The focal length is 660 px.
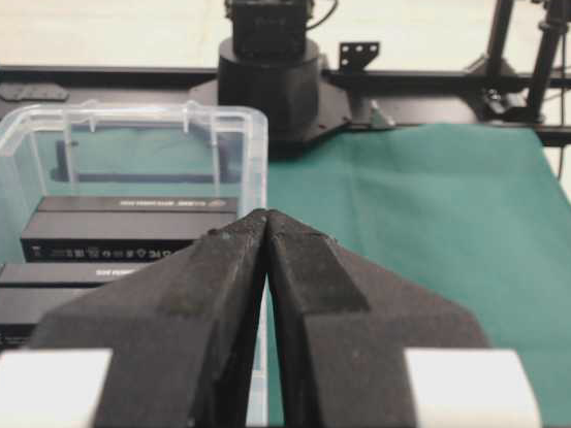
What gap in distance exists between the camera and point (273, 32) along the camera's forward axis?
676 millimetres

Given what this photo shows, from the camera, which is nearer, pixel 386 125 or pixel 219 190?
pixel 219 190

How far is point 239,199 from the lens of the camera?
0.488m

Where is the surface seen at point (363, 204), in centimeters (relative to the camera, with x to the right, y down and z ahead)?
(7.8, -0.9, 66.3)

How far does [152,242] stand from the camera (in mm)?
447

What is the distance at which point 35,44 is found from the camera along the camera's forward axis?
7.552ft

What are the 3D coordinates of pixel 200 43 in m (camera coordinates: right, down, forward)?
(-0.308, -0.621, 2.377)

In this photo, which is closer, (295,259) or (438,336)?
(438,336)

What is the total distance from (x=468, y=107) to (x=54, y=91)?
1.671 ft

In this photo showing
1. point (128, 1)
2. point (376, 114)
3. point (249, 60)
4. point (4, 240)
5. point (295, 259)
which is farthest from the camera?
point (128, 1)

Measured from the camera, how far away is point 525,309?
0.318 ft

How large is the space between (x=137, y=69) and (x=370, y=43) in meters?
0.296

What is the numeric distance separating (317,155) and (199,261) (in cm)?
63.7

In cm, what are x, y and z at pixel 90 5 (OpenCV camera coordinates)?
(-79.9, -85.6, 265.0)

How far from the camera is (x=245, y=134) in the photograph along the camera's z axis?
19.25 inches

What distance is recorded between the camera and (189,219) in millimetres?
466

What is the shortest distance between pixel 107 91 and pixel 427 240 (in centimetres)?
73.7

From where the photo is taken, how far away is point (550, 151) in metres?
0.782

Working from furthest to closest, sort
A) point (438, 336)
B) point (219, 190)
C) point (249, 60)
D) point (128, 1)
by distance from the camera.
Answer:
point (128, 1) > point (249, 60) > point (219, 190) > point (438, 336)

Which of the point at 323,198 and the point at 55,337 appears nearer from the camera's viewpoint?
the point at 55,337

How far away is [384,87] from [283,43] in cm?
19.2

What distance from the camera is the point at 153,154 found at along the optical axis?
0.520 meters

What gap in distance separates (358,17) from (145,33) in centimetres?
81.0
